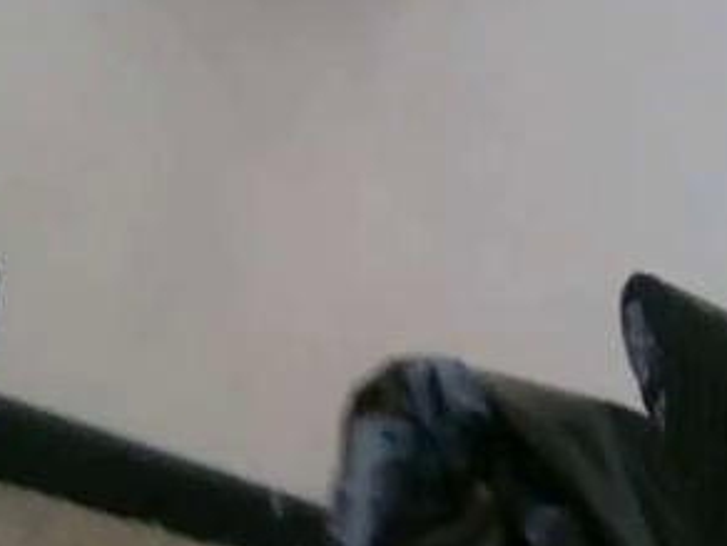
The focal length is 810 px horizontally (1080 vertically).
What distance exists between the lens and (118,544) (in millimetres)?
583

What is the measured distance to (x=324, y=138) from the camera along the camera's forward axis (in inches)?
21.32

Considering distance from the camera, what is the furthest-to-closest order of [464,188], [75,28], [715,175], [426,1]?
[715,175]
[464,188]
[426,1]
[75,28]

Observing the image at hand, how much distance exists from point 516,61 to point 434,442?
0.278 metres

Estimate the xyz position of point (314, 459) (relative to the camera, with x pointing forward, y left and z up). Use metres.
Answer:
(0.661, 0.041, -0.115)

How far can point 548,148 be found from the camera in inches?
24.08

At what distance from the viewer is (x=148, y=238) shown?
20.63 inches

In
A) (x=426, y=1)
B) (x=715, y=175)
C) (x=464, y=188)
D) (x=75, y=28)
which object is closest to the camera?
(x=75, y=28)

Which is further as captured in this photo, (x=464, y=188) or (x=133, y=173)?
(x=464, y=188)

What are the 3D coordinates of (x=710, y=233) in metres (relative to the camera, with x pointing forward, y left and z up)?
(0.709, -0.280, 0.023)

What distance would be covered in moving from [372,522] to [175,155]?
0.809 feet

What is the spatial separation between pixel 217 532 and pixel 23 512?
0.535ft

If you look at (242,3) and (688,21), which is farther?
(688,21)

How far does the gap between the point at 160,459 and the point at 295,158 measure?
207 millimetres

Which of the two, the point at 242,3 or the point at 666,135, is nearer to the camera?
the point at 242,3

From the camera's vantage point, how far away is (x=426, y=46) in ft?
1.773

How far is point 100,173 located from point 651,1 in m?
0.382

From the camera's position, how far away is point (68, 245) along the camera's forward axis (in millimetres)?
503

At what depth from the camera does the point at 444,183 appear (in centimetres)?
59.1

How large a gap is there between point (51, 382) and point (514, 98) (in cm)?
35.5

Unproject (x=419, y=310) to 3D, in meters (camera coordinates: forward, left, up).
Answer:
(0.632, -0.041, -0.022)

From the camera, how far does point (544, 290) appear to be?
2.203 ft

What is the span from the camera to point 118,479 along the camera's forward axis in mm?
589
